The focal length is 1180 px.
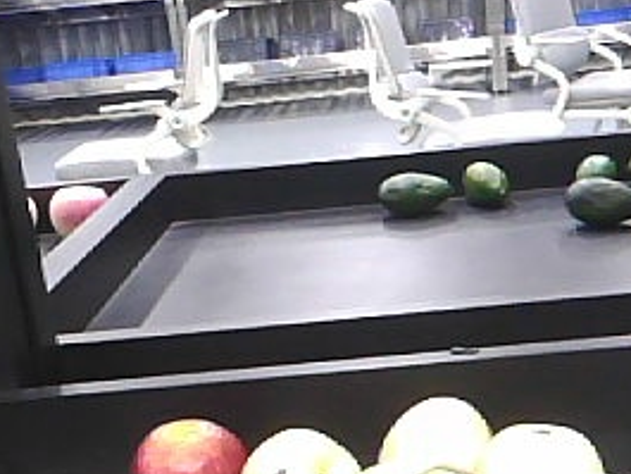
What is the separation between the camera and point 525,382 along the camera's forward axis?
2.725 ft

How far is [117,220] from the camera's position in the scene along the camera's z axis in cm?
140.4

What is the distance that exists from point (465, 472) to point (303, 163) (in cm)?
101.0

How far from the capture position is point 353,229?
1510 mm

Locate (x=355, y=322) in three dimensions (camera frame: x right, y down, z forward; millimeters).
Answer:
(32, 69, 938)

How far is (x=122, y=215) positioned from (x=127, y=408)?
59.8cm

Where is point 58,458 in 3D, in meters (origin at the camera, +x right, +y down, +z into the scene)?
(-0.189, 0.164, 0.876)

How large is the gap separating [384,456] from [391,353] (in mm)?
217

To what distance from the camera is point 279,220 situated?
159.7cm

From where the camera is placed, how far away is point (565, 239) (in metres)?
1.35

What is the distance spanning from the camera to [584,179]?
141.0 centimetres

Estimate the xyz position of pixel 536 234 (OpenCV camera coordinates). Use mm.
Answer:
(263, -2, 1389)

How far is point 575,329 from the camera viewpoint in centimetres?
92.3

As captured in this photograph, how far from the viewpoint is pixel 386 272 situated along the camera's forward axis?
130.0 cm

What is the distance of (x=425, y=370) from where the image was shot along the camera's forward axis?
0.83 meters
